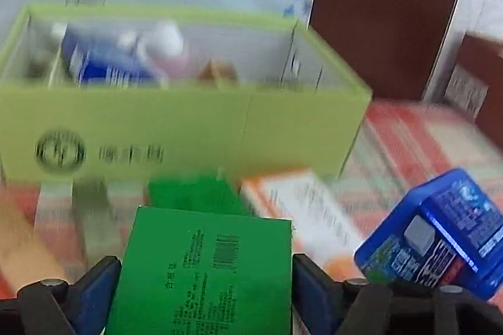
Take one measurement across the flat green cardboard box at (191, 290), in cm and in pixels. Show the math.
Real size ≈ 5.6 cm
Edges: (117, 284), (291, 299)
Size in pixels = √((291 - 117)² + (299 - 284)²) = 175 px
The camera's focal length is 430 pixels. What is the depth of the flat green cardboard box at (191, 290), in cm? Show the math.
Distance = focal length · real size / size in pixels = 430 · 5.6 / 175 = 13.8 cm
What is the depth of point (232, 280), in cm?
13.3
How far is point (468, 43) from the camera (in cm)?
49.0
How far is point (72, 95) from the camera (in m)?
0.258
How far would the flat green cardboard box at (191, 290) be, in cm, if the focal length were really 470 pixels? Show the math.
Distance = focal length · real size / size in pixels = 470 · 5.6 / 175 = 15.0 cm
